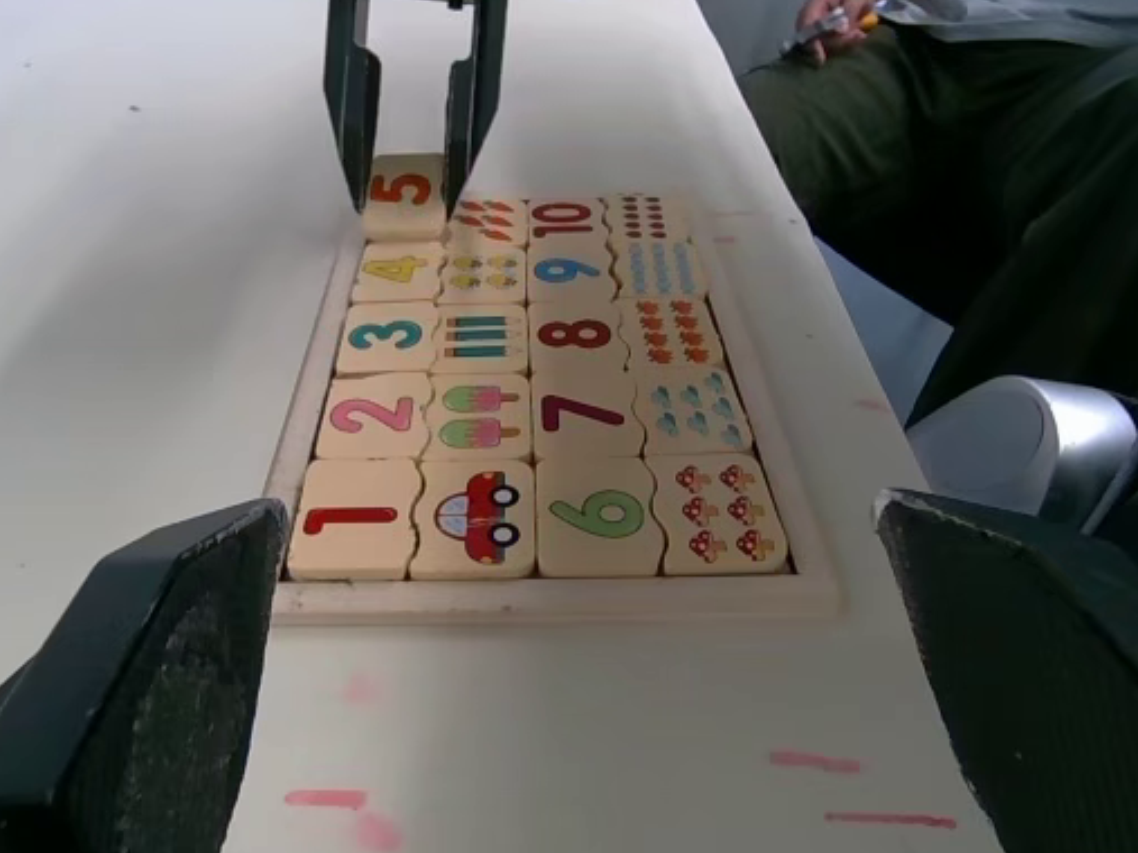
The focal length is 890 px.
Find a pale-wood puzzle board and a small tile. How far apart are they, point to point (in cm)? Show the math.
Pale-wood puzzle board: pixel (533, 434), depth ≈ 23.1 cm
Small tile: pixel (472, 517), depth ≈ 20.9 cm
Gap across the image ≈ 2.5 cm
Depth gap = 23.1 - 20.9 = 2.2 cm
Total distance = sqrt(gap across the image^2 + depth gap^2) = sqrt(2.5^2 + 2.2^2) = 3.3 cm
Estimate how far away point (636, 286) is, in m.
0.283
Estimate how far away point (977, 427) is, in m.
0.421
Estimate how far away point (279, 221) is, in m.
0.334
